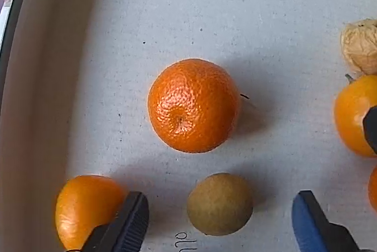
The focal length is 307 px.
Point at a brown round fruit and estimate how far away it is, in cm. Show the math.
Position in the image: (220, 203)
Edges: (187, 204), (253, 204)
Size in pixels = 253 - 187 = 66 px
Actual size ≈ 2.7 cm
Distance from the camera = focal length · actual size / size in pixels = 307 · 2.7 / 66 = 12.6 cm
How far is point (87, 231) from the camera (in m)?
0.11
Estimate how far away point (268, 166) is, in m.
0.14
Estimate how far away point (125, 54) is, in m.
0.14
